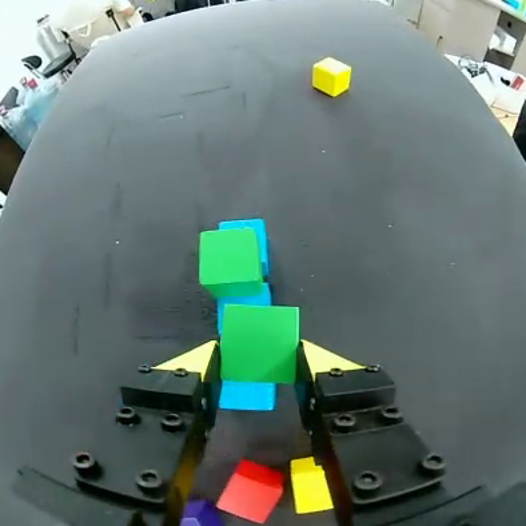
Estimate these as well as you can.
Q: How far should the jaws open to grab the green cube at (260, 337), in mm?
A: Approx. 31mm.
